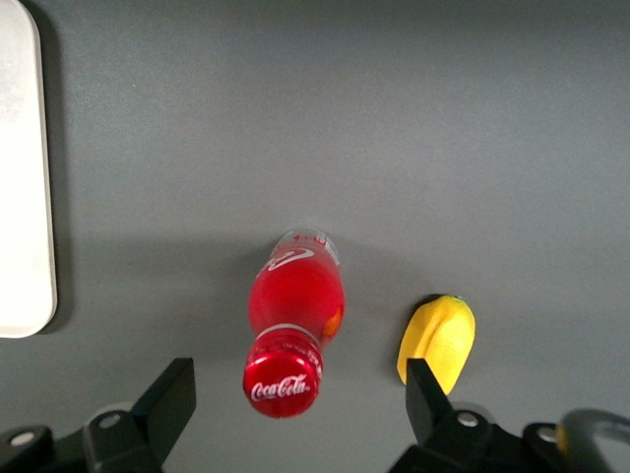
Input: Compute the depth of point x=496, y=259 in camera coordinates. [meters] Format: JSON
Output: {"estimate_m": 0.31}
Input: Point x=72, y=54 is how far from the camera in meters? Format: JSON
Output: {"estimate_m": 0.28}
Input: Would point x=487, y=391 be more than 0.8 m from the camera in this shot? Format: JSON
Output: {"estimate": false}
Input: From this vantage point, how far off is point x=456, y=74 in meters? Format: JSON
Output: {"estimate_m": 0.28}
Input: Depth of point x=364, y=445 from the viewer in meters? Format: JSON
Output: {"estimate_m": 0.34}
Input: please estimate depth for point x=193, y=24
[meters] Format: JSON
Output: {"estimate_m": 0.27}
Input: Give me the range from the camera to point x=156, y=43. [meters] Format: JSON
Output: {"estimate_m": 0.28}
